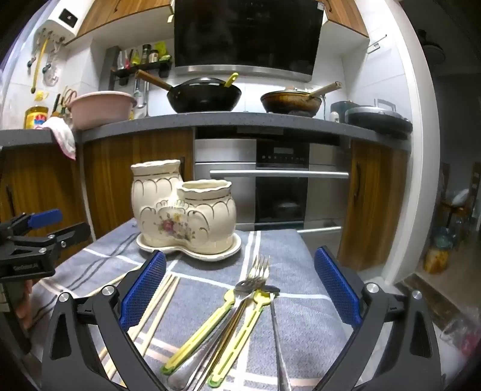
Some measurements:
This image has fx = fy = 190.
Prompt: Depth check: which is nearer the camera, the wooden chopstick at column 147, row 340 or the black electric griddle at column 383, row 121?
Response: the wooden chopstick

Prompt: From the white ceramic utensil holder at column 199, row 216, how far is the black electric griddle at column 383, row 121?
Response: 78.7 cm

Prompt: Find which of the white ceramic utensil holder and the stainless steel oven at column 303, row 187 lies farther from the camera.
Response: the stainless steel oven

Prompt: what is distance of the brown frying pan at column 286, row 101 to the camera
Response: 75.3 cm

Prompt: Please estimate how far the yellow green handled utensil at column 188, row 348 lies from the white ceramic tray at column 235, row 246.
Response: 17.7 cm

